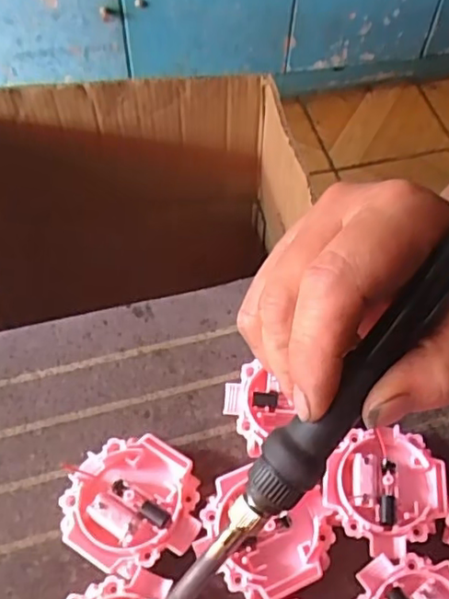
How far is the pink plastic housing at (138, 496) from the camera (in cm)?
24.6
